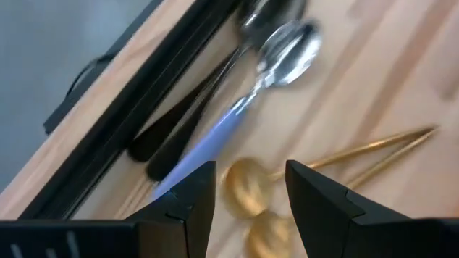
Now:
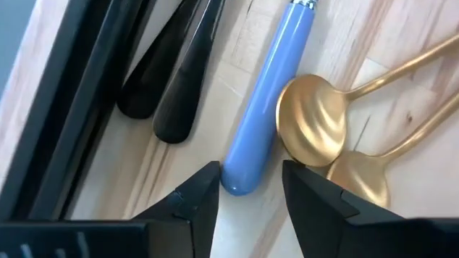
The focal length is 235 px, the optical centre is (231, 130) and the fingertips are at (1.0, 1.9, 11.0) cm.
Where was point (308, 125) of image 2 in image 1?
[242, 190]
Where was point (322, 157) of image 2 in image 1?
[249, 212]
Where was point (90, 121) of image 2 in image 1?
[109, 158]
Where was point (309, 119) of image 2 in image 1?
[245, 187]
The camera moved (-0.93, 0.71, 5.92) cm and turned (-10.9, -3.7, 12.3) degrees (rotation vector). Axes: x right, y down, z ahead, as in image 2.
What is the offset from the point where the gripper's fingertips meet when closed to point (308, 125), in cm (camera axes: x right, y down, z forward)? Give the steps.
Match in image 1: (242, 190)
Lens distortion: small
Without the rotation = (242, 190) rotated by (10.9, 3.7, -12.3) degrees = (264, 139)
Shift in x = 264 - 308 = -44 px
Pixels from centre = 264 - 231 = 33 px
Depth = (focal length * move right - pixels from centre * move ahead) / shift = (235 * (-0.93) - 33 * 5.92) / (-44) = (-218.55 - 195.36) / (-44) = -413.91 / (-44) = 9.4 cm
Right of the camera = (x - centre x) * depth / focal length = (308 - 231) * 9.4 / 235 = 3.1 cm
Down from the camera = (y - centre y) * depth / focal length = (125 - 130) * 9.4 / 235 = -0.2 cm
From the fingertips = (right, down, depth) - fingertips = (3.1, -0.2, 9.4) - (1.0, 1.9, 11.0) = (2.1, -2.1, -1.6) cm
Would the fingertips close on that exact spot? no
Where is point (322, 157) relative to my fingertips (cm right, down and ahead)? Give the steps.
Match in image 1: (249, 212)
Lens distortion: small
Without the rotation = (249, 212) rotated by (10.9, 3.7, -12.3) degrees = (275, 158)
Shift in x = 275 - 322 = -47 px
Pixels from centre = 275 - 231 = 44 px
Depth = (focal length * move right - pixels from centre * move ahead) / shift = (235 * (-0.93) - 44 * 5.92) / (-47) = (-218.55 - 260.48) / (-47) = -479.03 / (-47) = 10.2 cm
Right of the camera = (x - centre x) * depth / focal length = (322 - 231) * 10.2 / 235 = 3.9 cm
Down from the camera = (y - centre y) * depth / focal length = (157 - 130) * 10.2 / 235 = 1.2 cm
From the fingertips = (right, down, depth) - fingertips = (3.9, 1.2, 10.2) - (1.0, 1.9, 11.0) = (2.9, -0.7, -0.8) cm
Would the fingertips close on that exact spot? maybe
